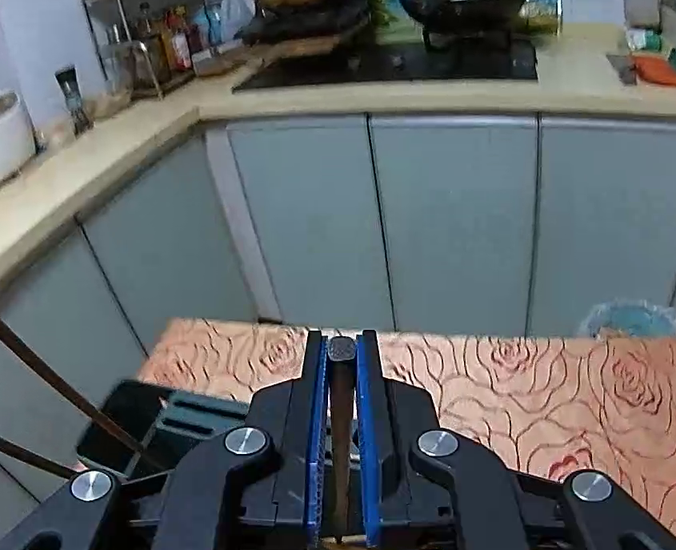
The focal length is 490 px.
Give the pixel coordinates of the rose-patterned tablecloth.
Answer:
[546, 399]

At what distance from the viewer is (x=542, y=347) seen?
50.4cm

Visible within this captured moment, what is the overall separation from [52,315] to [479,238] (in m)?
0.927

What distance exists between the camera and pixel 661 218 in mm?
915

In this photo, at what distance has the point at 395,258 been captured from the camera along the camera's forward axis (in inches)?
48.58

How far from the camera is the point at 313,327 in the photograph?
1.503m

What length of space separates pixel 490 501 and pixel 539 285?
1.170 metres

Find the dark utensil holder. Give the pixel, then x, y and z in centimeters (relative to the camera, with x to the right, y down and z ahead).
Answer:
(186, 419), at (-9.9, 9.7, 30.5)

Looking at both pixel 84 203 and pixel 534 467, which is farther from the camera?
pixel 84 203

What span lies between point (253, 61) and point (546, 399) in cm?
132.0

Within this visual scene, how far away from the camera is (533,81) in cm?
91.2

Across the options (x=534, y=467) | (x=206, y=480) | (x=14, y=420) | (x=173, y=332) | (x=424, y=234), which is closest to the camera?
(x=206, y=480)

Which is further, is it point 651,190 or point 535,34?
point 535,34

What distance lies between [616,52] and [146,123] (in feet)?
3.968

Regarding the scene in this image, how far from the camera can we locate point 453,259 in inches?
46.31

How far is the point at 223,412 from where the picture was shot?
0.307m

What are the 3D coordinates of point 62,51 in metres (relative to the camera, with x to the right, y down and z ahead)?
(-0.771, -0.599, 1.107)

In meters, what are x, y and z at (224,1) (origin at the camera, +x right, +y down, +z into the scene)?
(-0.386, -0.907, 1.438)

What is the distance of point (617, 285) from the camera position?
105.8 cm
